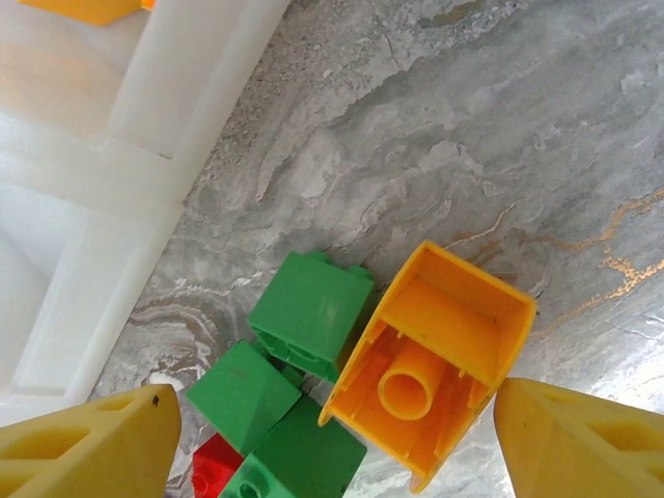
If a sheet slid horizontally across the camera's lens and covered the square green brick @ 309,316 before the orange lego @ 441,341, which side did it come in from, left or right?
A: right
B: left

B

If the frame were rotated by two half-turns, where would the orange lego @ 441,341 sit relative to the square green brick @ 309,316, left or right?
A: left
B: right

B

